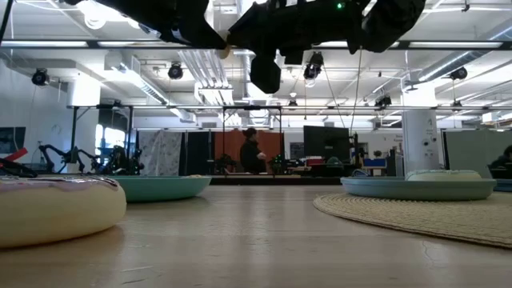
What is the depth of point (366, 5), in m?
0.367
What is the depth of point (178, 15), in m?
0.297
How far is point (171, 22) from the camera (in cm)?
30.8
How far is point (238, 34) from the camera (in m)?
0.409
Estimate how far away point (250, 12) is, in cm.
39.6
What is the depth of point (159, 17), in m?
0.344
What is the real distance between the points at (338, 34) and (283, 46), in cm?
8.0
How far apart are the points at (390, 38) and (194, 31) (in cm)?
25.6
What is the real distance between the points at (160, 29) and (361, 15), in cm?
26.6
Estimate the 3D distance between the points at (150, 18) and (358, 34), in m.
0.271
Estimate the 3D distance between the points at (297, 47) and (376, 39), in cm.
11.2
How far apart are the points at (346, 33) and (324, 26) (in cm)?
3.0
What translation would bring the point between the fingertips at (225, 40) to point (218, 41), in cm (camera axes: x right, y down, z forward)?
-0.5, 1.7, -4.0
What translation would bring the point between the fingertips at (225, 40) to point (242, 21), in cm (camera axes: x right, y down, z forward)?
3.2, -1.5, -3.8
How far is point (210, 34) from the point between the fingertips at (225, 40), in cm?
6.0
